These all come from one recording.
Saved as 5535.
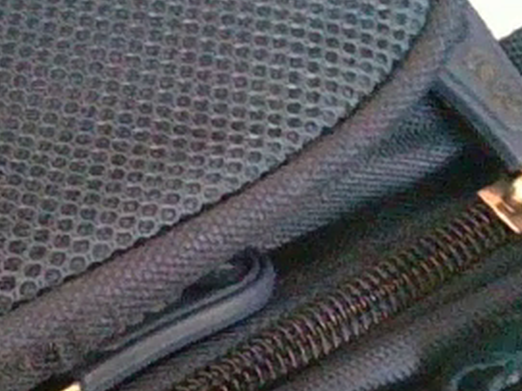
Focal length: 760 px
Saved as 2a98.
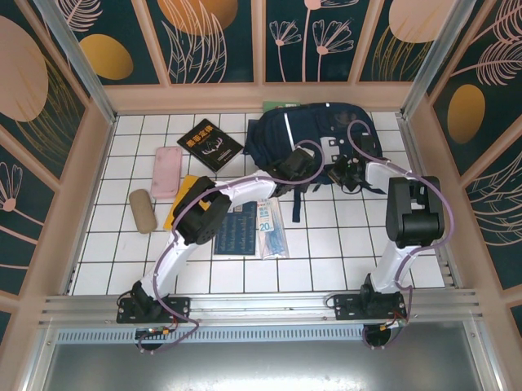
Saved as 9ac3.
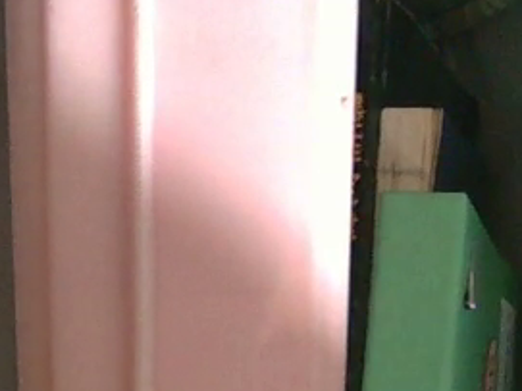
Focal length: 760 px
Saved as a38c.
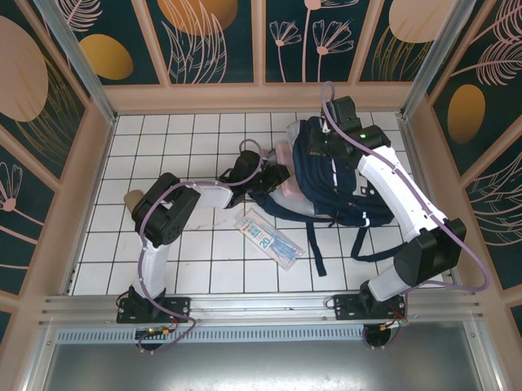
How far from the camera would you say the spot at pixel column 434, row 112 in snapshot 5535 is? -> 10.7cm.
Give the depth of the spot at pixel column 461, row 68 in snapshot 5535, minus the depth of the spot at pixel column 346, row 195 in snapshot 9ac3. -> 4.1cm.
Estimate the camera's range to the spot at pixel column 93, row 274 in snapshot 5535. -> 8.0cm.
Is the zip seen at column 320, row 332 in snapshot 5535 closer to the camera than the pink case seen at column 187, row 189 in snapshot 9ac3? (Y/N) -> N.
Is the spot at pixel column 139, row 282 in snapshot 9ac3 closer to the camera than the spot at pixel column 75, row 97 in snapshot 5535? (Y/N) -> Y.
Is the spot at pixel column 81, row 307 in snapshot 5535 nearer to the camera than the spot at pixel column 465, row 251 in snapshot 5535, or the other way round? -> The spot at pixel column 81, row 307 in snapshot 5535.
